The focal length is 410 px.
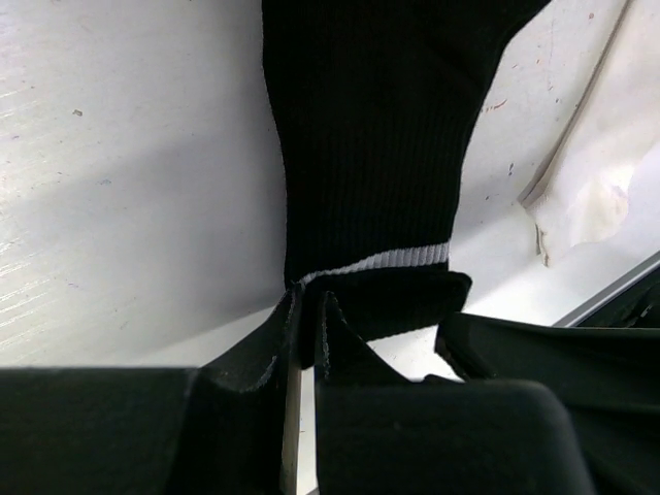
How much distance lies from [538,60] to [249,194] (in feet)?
0.40

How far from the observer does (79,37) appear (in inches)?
3.22

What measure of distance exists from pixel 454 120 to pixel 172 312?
0.11 m

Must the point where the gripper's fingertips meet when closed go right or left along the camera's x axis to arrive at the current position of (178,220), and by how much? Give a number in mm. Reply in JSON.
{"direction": "left", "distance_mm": 37}

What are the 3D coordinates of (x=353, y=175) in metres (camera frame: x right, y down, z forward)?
(0.008, -0.024, 0.130)

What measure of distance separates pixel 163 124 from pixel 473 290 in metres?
0.18

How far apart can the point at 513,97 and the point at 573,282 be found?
0.20 metres

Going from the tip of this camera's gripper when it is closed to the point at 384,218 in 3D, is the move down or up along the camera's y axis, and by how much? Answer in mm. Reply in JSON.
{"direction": "up", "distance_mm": 29}

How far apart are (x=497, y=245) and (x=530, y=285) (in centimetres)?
6.8

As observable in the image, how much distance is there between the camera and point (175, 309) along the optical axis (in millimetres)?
131

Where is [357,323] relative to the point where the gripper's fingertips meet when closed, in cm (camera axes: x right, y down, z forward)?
(1.7, 1.1, 0.9)

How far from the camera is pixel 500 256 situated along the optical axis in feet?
0.72

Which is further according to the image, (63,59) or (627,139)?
(627,139)

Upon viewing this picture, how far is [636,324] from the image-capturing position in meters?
0.38

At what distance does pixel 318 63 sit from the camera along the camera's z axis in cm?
10.8

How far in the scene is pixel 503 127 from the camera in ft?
0.54

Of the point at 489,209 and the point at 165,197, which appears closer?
the point at 165,197

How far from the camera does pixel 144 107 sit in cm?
9.5

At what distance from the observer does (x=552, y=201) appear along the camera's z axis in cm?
19.8

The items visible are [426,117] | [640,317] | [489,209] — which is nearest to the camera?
[426,117]

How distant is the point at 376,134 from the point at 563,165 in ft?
0.38

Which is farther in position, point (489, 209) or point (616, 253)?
point (616, 253)

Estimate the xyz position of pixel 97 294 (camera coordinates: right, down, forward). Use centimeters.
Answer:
(-6.6, 1.3, 11.4)

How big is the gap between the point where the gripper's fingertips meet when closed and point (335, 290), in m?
0.009

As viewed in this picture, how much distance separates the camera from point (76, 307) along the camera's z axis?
11.3 cm

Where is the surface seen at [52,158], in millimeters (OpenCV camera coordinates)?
(-63, -21, 91)

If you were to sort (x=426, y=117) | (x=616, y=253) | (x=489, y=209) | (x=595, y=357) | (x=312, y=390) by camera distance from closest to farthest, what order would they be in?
(x=312, y=390), (x=595, y=357), (x=426, y=117), (x=489, y=209), (x=616, y=253)
